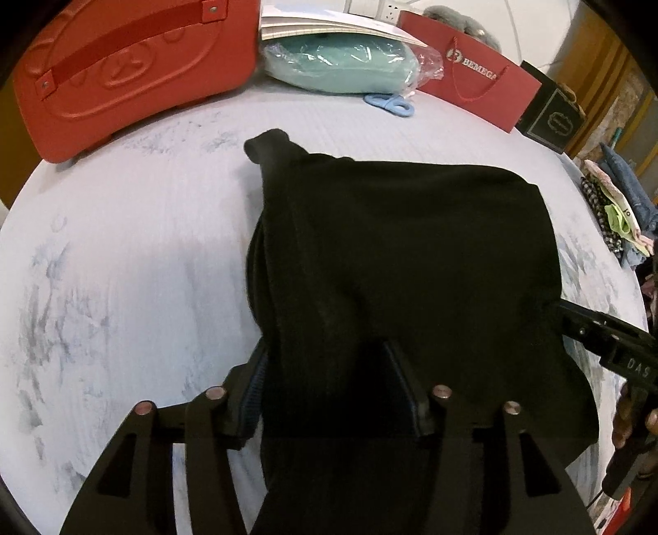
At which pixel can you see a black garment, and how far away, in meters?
(403, 255), 0.141 meters

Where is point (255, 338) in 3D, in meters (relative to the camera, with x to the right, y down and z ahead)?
(-0.037, 0.032, 0.127)

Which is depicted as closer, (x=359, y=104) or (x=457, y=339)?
(x=457, y=339)

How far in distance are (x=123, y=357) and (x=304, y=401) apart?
11.0 centimetres

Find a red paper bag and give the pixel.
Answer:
(477, 74)

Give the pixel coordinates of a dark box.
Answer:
[551, 119]

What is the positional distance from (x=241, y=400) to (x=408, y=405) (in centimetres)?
5.5

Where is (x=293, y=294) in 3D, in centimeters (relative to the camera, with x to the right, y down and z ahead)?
(-1.5, 0.8, 11.7)

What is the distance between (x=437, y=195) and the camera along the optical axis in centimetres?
16.5

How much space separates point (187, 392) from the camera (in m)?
0.108

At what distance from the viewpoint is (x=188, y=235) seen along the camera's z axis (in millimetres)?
147

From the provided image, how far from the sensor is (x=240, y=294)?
5.37 inches

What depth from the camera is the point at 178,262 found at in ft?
0.455

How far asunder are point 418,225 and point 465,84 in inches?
14.86

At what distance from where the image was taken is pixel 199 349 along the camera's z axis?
119mm

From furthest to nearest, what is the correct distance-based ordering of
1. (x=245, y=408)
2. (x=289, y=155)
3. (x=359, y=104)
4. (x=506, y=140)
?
(x=506, y=140) → (x=359, y=104) → (x=289, y=155) → (x=245, y=408)

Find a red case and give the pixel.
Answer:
(132, 70)

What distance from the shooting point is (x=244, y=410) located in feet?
0.229

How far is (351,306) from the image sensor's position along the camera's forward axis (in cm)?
12.3

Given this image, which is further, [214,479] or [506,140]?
[506,140]

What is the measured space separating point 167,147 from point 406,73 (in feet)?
0.963
